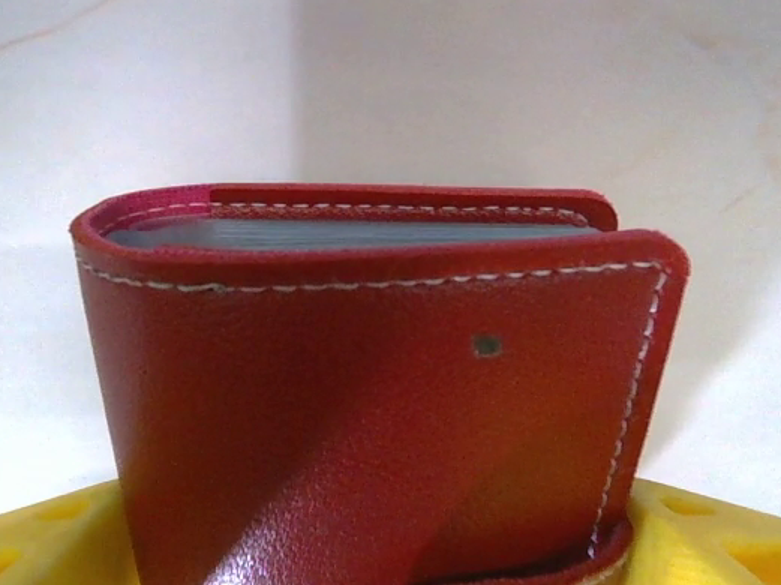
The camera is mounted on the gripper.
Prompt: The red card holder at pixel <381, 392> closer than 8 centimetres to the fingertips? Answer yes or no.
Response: yes

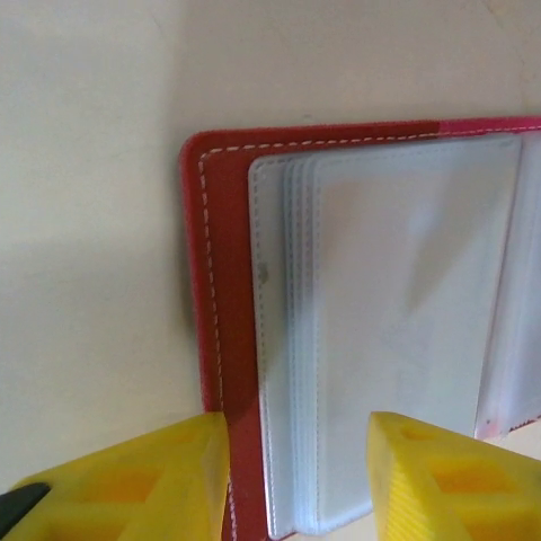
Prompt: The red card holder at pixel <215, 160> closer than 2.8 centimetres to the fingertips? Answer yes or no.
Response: no

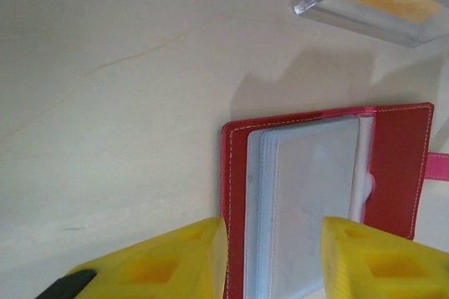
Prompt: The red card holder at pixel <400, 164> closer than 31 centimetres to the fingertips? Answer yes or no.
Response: yes

